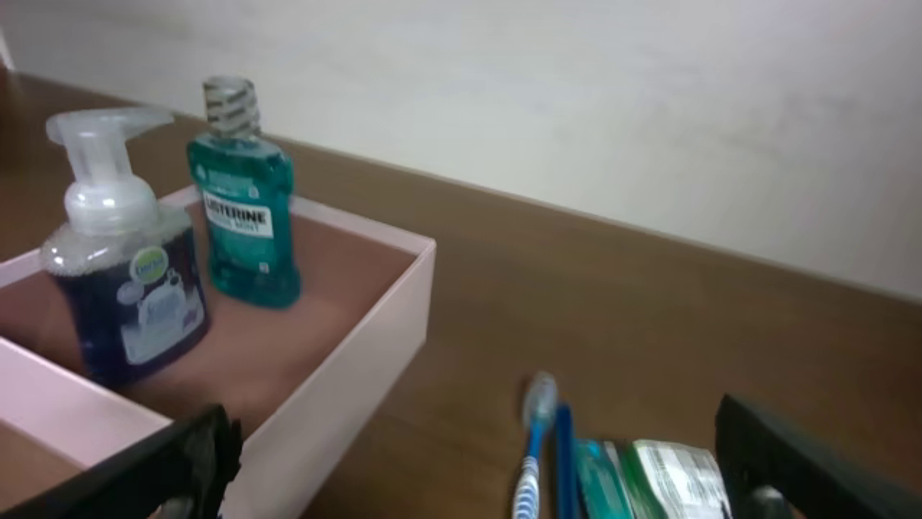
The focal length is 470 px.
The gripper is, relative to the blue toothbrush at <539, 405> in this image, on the left.
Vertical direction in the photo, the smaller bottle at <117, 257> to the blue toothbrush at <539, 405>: down.
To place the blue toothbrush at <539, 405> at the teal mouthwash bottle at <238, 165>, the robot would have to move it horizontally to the left in the image.
